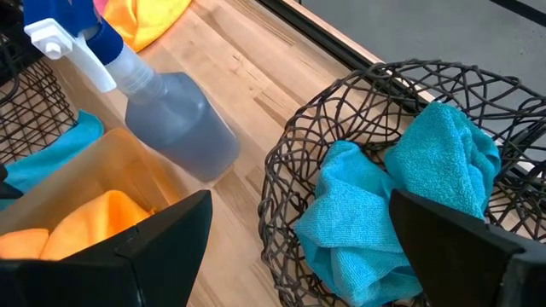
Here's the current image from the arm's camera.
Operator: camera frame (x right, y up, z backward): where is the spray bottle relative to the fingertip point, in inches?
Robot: [-4.8, 2.2, -7.2]
